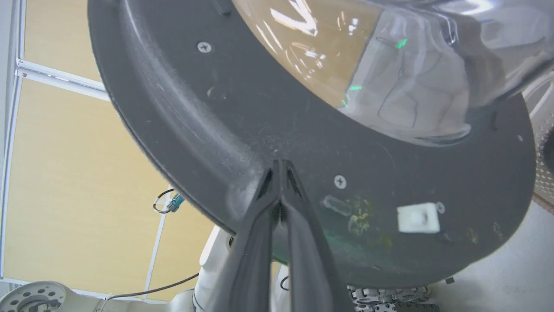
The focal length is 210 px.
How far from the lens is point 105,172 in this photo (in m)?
0.79

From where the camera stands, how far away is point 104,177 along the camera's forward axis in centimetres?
78.9

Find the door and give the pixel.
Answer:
[216, 108]
